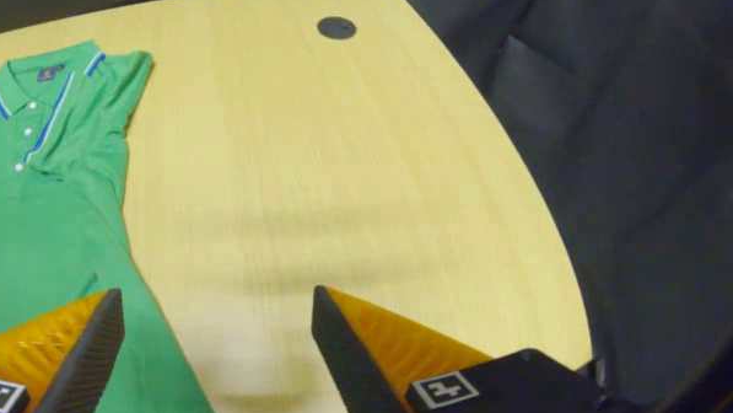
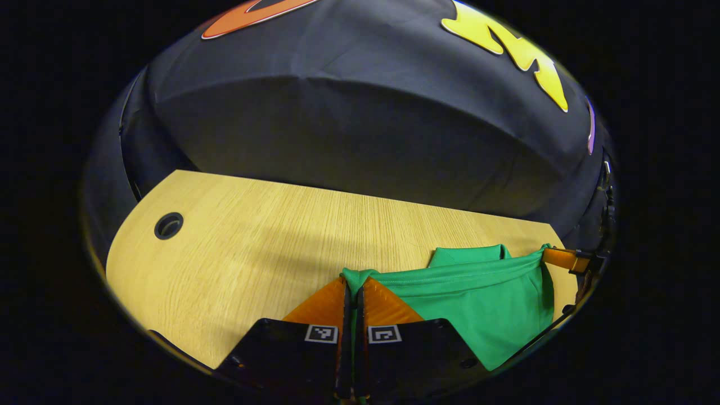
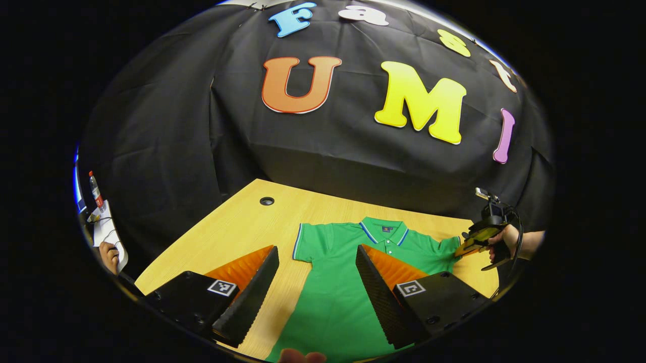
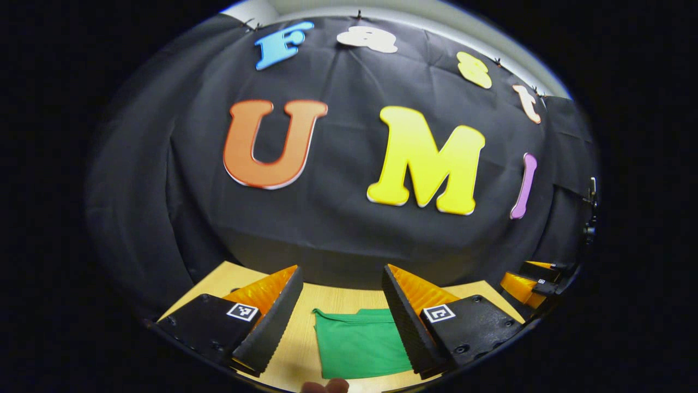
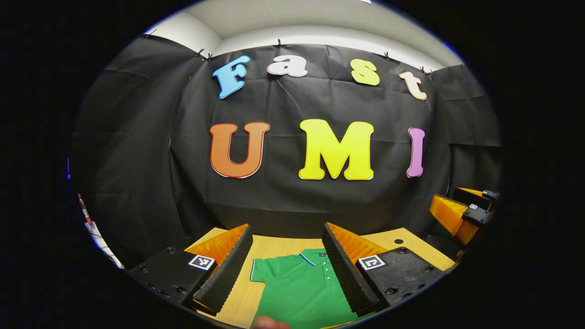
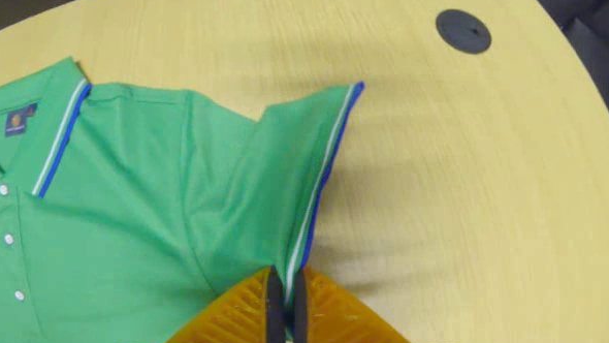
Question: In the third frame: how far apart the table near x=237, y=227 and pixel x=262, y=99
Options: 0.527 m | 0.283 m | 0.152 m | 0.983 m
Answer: 0.527 m

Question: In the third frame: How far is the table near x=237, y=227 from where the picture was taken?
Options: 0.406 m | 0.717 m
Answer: 0.406 m

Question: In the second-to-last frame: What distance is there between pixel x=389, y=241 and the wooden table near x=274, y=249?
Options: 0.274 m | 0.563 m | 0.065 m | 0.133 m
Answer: 0.563 m

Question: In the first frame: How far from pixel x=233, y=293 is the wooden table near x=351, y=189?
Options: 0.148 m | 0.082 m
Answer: 0.148 m

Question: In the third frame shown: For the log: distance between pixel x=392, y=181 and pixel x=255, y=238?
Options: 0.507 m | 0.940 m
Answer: 0.507 m

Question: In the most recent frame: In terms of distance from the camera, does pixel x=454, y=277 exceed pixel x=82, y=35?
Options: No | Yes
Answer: No

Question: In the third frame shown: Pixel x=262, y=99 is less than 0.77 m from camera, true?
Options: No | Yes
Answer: Yes

